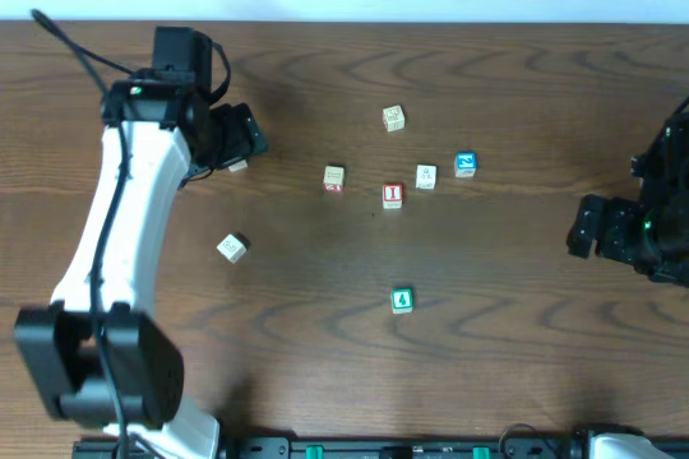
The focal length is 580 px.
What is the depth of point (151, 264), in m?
0.49
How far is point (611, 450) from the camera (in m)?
0.64
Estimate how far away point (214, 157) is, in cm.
69.7
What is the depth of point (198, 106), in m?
0.56
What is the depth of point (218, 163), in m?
0.71
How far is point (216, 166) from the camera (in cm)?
71.7
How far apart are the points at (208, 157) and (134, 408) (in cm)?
31.6
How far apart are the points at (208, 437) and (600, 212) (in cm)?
50.3
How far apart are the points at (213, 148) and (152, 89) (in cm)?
13.9
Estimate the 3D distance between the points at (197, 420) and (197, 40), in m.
0.41
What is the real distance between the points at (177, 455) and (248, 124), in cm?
39.5
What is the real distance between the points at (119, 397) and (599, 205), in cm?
49.5
